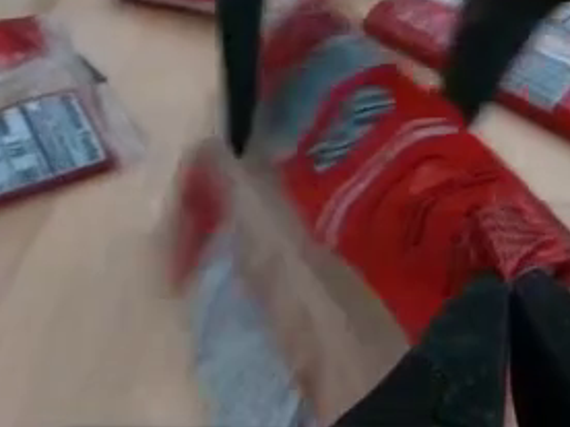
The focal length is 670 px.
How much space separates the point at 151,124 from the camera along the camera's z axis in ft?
0.966

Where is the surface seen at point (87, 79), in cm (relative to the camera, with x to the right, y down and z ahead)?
(-8.0, -5.6, 29.9)

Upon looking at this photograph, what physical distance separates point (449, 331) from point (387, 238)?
0.065m

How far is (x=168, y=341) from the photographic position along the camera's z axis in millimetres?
223

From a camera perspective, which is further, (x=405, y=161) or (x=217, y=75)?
(x=217, y=75)

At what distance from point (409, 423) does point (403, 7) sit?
0.313 metres

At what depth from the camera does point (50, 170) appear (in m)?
0.268

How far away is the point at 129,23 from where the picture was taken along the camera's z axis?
1.136ft

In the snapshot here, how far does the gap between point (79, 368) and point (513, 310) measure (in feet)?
0.537

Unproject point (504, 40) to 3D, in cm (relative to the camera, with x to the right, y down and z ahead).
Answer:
(5.7, -4.5, 16.5)

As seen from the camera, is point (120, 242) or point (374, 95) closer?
point (374, 95)

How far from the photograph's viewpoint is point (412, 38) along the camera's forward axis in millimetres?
326

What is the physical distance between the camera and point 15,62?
11.80 inches

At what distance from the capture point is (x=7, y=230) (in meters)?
0.257

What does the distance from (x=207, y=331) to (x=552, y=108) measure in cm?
17.9

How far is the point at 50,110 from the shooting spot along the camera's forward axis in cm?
28.3

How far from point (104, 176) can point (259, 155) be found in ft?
0.355

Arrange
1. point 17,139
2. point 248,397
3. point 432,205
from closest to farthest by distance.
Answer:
1. point 432,205
2. point 248,397
3. point 17,139

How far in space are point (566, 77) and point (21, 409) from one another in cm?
25.3

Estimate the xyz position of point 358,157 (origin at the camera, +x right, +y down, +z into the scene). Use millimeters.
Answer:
(17, -13, 153)

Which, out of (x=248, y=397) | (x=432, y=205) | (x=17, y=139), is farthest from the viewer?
(x=17, y=139)

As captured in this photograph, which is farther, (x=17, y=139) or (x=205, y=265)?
(x=17, y=139)

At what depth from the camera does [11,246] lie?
0.825 feet
